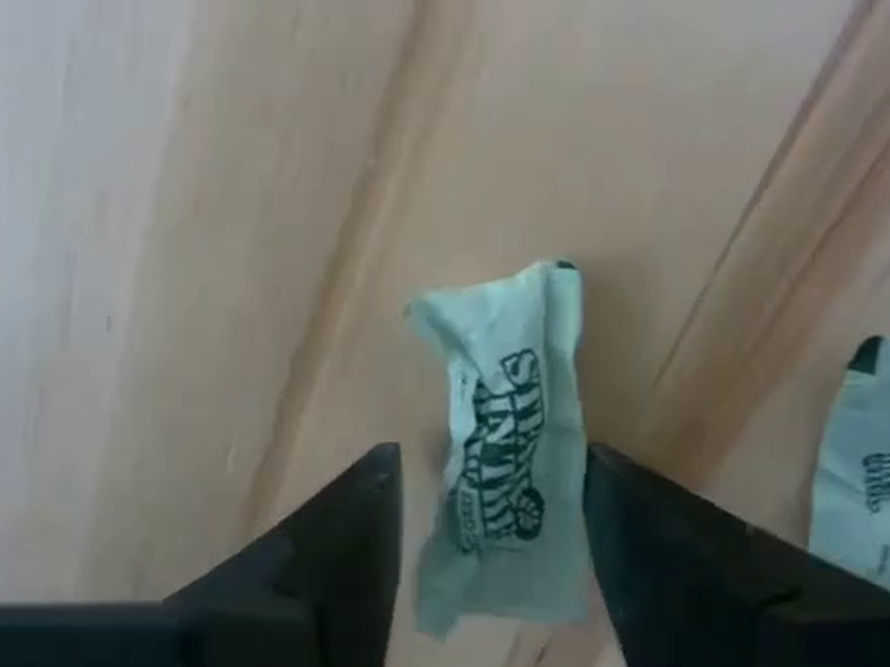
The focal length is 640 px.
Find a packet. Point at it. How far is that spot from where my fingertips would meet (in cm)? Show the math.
Where the fingertips would meet: at (495, 474), depth: about 11.0 cm
Packet: at (494, 444), depth: about 9.5 cm
Forward = object depth - fingertip depth = 9.5 - 11.0 = -1.5 cm
Right of the fingertips: about -0.1 cm
Down from the fingertips: about -0.7 cm
Distance = sqrt(forward^2 + right^2 + down^2) = sqrt((-1.5)^2 + (-0.1)^2 + (-0.7)^2) = 1.7 cm
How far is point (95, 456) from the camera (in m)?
0.121
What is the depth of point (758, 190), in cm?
9.3
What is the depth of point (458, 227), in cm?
10.0
